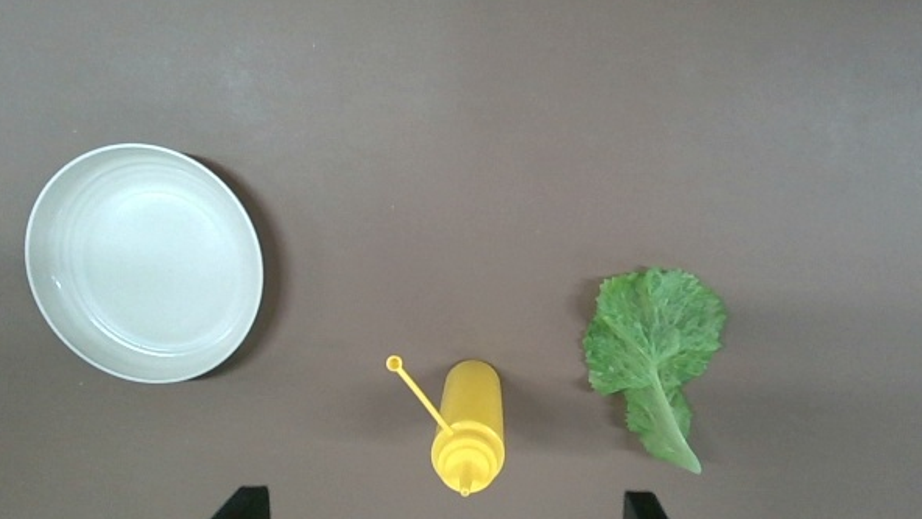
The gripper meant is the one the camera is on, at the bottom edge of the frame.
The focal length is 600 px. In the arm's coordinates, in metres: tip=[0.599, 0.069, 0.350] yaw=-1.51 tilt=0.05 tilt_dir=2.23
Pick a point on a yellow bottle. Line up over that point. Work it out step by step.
Yellow bottle: pixel (468, 444)
Spot straight below the gripper: (491, 295)
Gap right in the image ≈ -0.011 m
Gap up in the image ≈ -0.071 m
Image right, in the arm's axes = (cos(yaw), sin(yaw)) = (cos(-1.51), sin(-1.51)) = (0.061, -0.998)
Image up, in the arm's axes = (-sin(yaw), cos(yaw)) = (0.998, 0.061)
Move = gap right × image right + gap up × image up = -0.011 × (0.061, -0.998) + (-0.071) × (0.998, 0.061) = (-0.072, 0.007) m
Goal = tip + move = (0.599, 0.069) + (-0.072, 0.007) = (0.527, 0.076) m
Length of the move = √((-0.072)² + 0.007²) = 0.072 m
Lined up before moving (within 0.02 m)? 0.072 ≥ 0.02, so no
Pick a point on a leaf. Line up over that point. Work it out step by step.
Leaf: pixel (651, 337)
Spot straight below the gripper: (491, 295)
Gap right in the image ≈ 0.131 m
Gap up in the image ≈ -0.032 m
Image right, in the arm's axes = (cos(yaw), sin(yaw)) = (cos(-1.51), sin(-1.51)) = (0.061, -0.998)
Image up, in the arm's axes = (-sin(yaw), cos(yaw)) = (0.998, 0.061)
Move = gap right × image right + gap up × image up = 0.131 × (0.061, -0.998) + (-0.032) × (0.998, 0.061) = (-0.024, -0.133) m
Goal = tip + move = (0.599, 0.069) + (-0.024, -0.133) = (0.575, -0.064) m
Length of the move = √((-0.024)² + (-0.133)²) = 0.135 m
Lined up before moving (within 0.02 m)? 0.135 ≥ 0.02, so no
